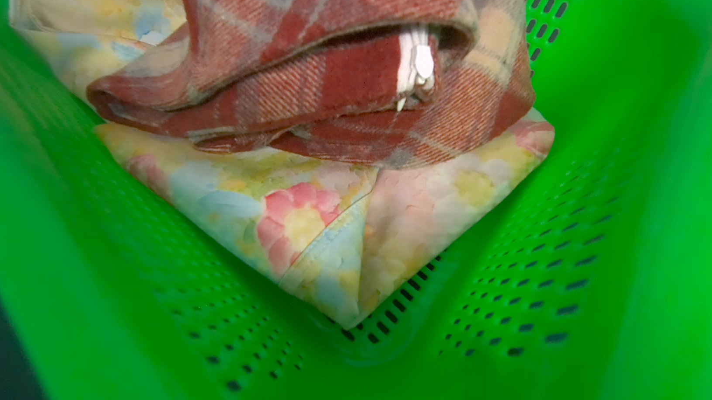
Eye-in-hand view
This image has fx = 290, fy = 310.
Input: Of the two ends of the x-interval covering the plaid skirt at (309, 63) and the white zipper at (420, 66), which, right or left, is set by the plaid skirt at (309, 63)?
Output: Left.
Input: To move the view from the plaid skirt at (309, 63) over to the white zipper at (420, 66), should the frame pan left or right?
Output: Right.
